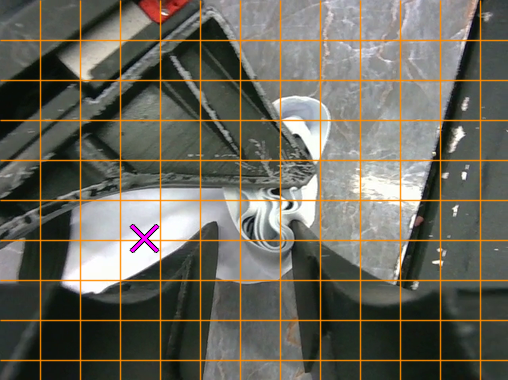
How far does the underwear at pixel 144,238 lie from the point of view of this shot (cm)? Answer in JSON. {"answer_cm": 16.5}
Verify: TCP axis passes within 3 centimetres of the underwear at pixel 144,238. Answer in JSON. {"answer": false}
